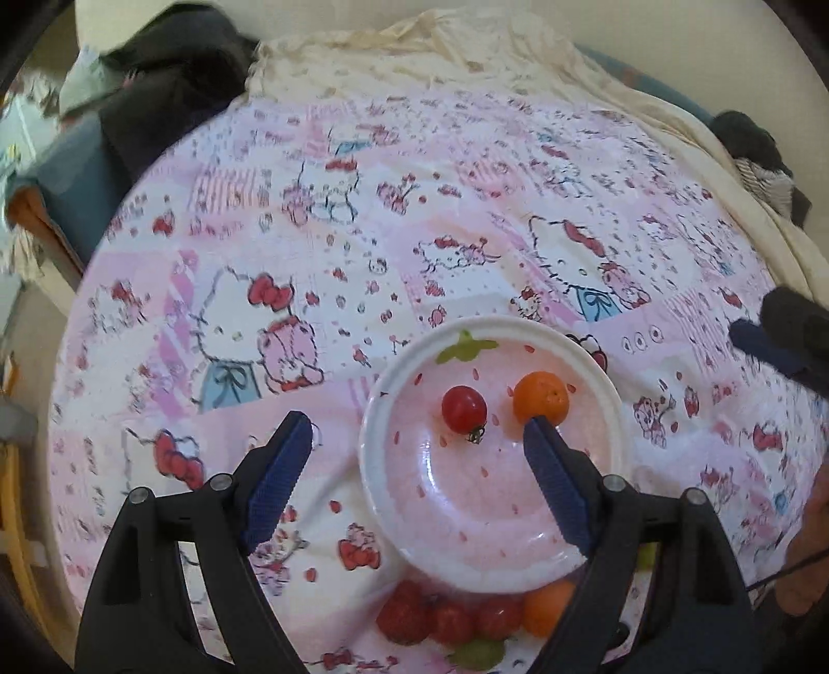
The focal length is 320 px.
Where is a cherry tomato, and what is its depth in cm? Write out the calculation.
Pixel: (464, 408)
Endpoints: (451, 387), (475, 431)
Apparent size = sqrt((475 - 451)**2 + (431 - 387)**2) = 50 px
True size ~ 3.3 cm
Distance from the camera = focal length * true size / apparent size = 320 * 3.3 / 50 = 21.1 cm
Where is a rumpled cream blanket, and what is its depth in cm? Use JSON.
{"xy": [415, 57], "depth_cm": 77.1}
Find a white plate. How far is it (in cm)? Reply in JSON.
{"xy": [372, 415], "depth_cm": 19.5}
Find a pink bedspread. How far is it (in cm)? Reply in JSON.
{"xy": [363, 234], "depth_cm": 29.5}
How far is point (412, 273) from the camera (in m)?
0.268
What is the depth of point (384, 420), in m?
0.198
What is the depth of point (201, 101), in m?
0.540
